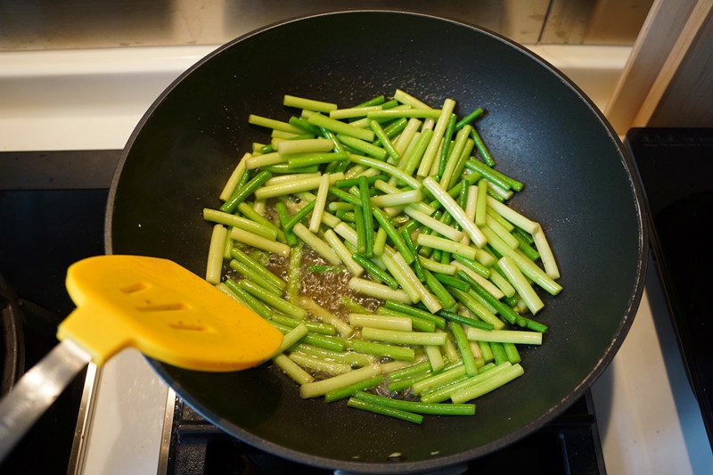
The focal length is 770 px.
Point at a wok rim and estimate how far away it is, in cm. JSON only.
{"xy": [474, 450], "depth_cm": 36.1}
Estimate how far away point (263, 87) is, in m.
0.518
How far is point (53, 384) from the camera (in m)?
0.302
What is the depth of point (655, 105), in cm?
53.8
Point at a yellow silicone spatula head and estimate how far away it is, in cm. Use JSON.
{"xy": [162, 316], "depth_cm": 34.8}
